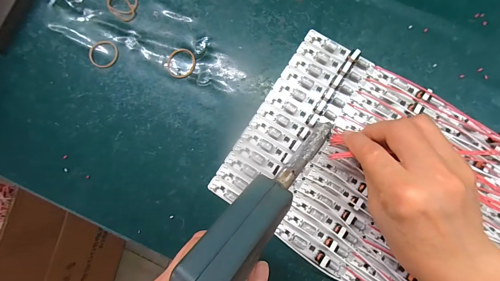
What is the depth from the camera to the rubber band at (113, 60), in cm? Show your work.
Opposite edges: (88, 54), (118, 54)
True span across the line of sight ≈ 3.4 cm
Span in pixels = 118 − 88 = 30 px
Focal length ≈ 260 px
Depth = focal length × true span / span in pixels = 260 × 3.4 / 30 = 29.5 cm
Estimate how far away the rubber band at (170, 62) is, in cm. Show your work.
Opposite edges: (181, 48), (181, 78)
True span across the line of sight ≈ 3.3 cm
Span in pixels = 78 − 48 = 30 px
Depth = focal length × true span / span in pixels = 260 × 3.3 / 30 = 28.6 cm
